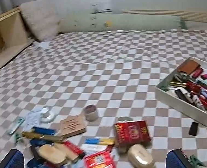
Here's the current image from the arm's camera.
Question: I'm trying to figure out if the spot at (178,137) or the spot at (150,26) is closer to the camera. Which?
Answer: the spot at (178,137)

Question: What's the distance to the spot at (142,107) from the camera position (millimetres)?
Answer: about 515mm

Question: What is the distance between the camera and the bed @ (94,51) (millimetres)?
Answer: about 912mm

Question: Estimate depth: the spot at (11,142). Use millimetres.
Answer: about 461mm

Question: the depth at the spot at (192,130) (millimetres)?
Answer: about 394mm

